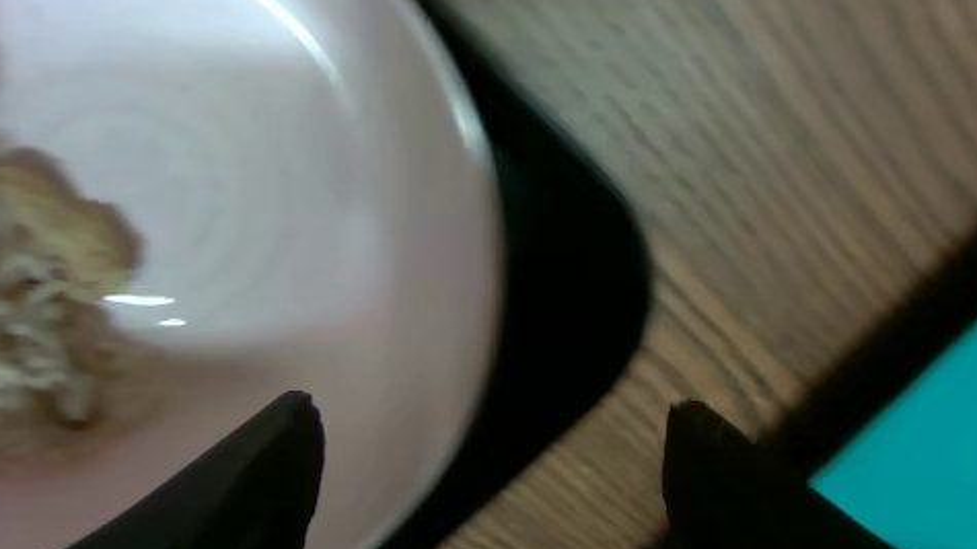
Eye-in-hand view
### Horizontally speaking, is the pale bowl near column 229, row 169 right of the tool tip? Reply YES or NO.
NO

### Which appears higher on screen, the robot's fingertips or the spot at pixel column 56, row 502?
the robot's fingertips

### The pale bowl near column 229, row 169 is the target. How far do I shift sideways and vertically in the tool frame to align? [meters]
left by 0.048 m; up by 0.022 m

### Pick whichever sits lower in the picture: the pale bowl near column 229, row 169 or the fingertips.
the fingertips

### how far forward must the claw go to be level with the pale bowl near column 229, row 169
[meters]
0.041 m

